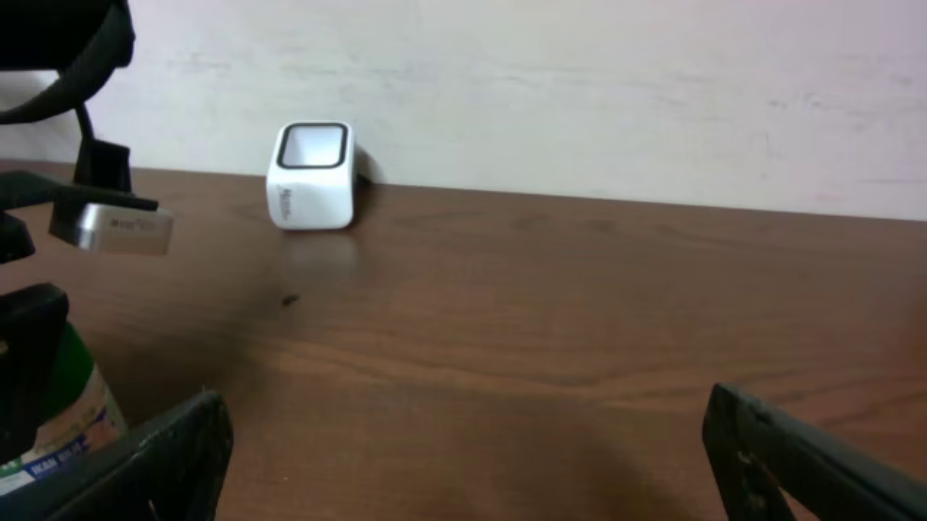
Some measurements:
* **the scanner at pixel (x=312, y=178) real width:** 90mm
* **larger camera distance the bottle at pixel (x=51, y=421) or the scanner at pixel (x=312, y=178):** the scanner
